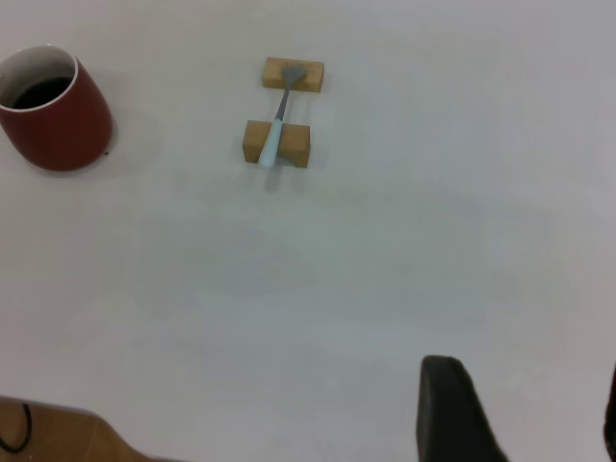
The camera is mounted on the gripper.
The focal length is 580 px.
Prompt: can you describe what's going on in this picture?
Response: it's a view looking down at a pale, mostly empty tabletop, with a dark red cup near the top left and a small utensil lying across two wooden blocks. dark gripper fingers poke in at the bottom right, and there's something brown with a black cord-like loop in the bottom left corner.

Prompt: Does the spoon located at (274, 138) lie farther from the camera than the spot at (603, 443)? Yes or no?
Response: Yes.

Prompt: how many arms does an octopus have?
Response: an octopus has eight arms.

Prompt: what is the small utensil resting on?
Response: two wooden blocks

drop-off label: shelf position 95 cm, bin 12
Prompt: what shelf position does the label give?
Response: the label gives a shelf position of 95 cm.

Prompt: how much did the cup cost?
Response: can't tell from the photo

